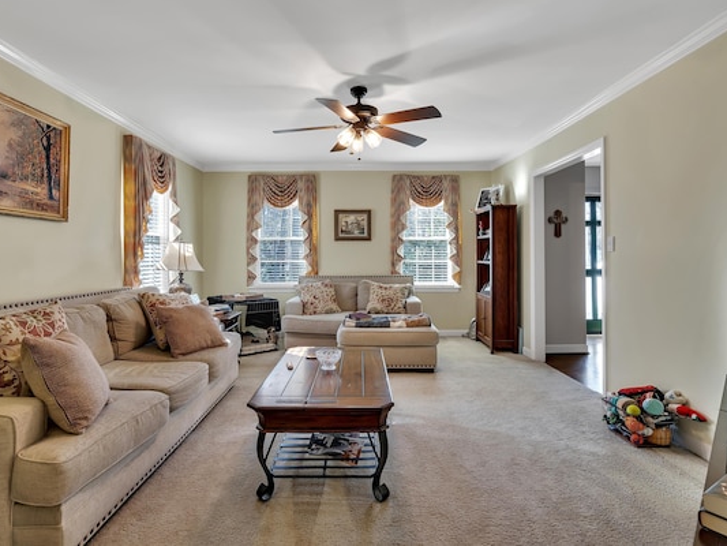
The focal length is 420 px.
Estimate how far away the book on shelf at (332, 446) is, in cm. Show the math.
Edges: (309, 438), (362, 450)
Real size ≈ 34.3 cm
Size in the image = √((362 - 309)² + (450 - 438)²) = 54 px
Distance = focal length · real size / size in the image = 420 · 34.3 / 54 = 266.8 cm
